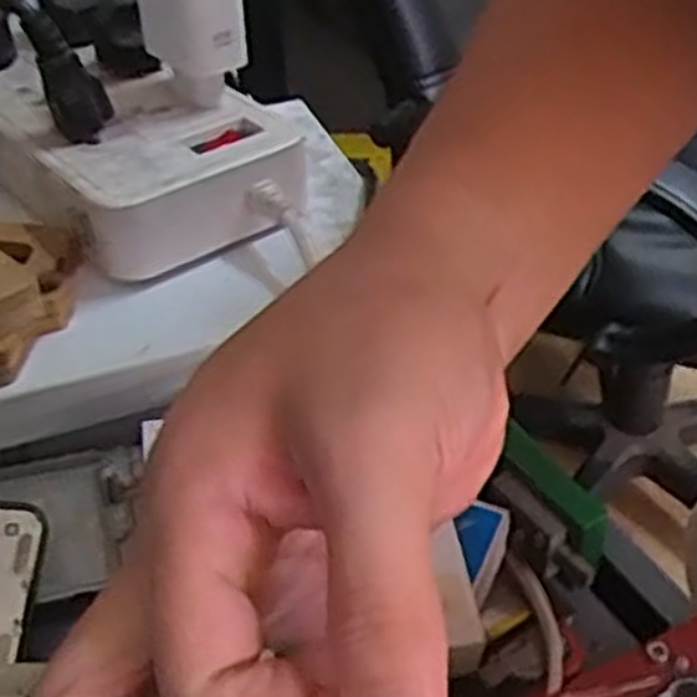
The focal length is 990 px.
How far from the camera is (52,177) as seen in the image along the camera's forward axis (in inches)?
16.73

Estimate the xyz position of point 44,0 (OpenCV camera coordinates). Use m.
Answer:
(-0.156, -0.178, 0.521)

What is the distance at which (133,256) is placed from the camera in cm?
41.6

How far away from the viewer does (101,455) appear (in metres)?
0.395

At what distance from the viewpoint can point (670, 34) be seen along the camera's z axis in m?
0.345

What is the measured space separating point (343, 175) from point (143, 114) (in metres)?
0.098

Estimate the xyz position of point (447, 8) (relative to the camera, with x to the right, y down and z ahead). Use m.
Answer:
(0.120, -0.410, 1.207)

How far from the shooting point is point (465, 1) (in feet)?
4.012

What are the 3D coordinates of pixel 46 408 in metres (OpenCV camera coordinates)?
(-0.114, 0.023, 0.379)

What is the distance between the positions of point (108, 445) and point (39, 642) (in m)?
0.086

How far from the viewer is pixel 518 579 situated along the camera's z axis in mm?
376

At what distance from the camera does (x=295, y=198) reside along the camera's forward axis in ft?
1.453

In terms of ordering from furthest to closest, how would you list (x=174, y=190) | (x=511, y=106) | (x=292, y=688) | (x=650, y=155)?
(x=174, y=190)
(x=650, y=155)
(x=511, y=106)
(x=292, y=688)

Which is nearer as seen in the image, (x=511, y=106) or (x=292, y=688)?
(x=292, y=688)

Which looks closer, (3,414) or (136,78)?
(3,414)

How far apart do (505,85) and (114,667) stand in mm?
199

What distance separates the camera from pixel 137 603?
23.1cm

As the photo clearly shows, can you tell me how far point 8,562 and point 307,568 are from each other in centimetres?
14.0

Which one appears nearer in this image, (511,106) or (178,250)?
(511,106)

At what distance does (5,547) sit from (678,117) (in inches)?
11.01

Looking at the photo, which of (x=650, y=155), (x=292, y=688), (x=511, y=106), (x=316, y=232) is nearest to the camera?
(x=292, y=688)

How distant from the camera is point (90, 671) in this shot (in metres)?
0.227
